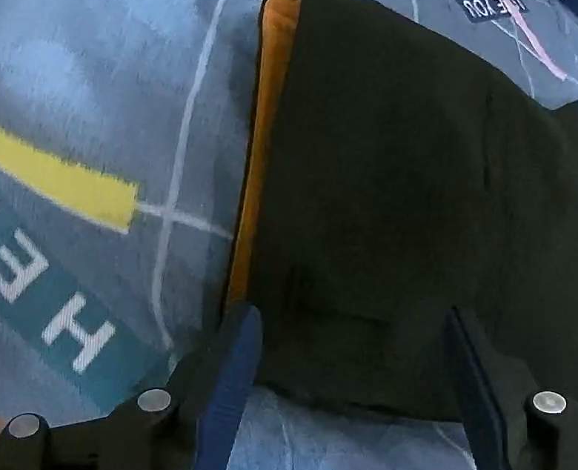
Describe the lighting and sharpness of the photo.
Dim lighting, slightly soft focus
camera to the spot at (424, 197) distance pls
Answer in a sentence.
Along the camera's viewing axis, the spot at (424, 197) is 17.2 centimetres out.
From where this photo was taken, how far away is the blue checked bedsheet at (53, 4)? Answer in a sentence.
The camera sees the blue checked bedsheet at (53, 4) at a depth of 15.0 centimetres.
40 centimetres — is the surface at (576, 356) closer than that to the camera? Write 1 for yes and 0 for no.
1
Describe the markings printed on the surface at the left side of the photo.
It has pale lines, a yellow stripe and a teal band with white lettering on a blue background.
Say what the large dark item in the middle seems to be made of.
Fabric
